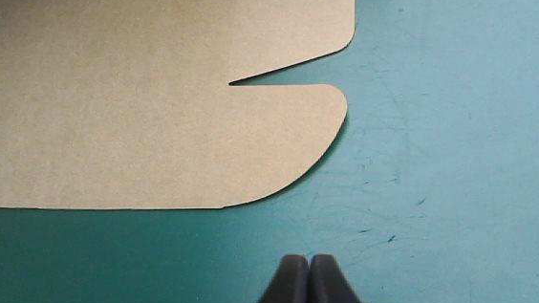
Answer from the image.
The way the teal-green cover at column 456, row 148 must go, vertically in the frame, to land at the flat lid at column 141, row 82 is up.
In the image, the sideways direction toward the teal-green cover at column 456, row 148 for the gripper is right.
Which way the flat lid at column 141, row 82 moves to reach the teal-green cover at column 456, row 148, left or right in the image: right.
